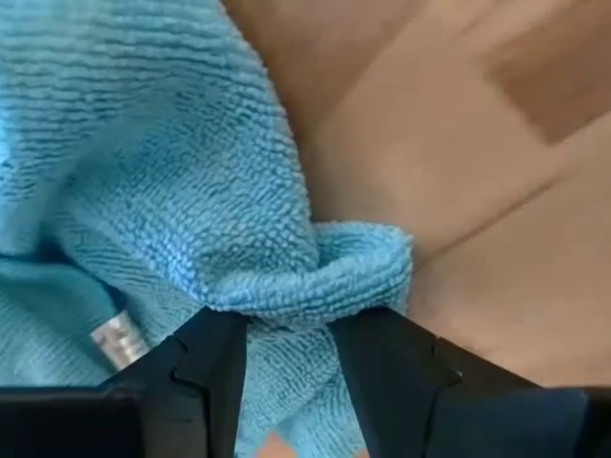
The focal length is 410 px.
> Work out how far left or right the blue cloth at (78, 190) is from the claw.
left: 51 mm
> I'd like the distance from the camera to the blue cloth.
92 mm
> Give the horizontal offset in the image from the fingertips to the small white tag.
left: 49 mm
> Determine the vertical component, in the gripper camera image, of the blue cloth's offset from the gripper's pointing line.
up: 33 mm
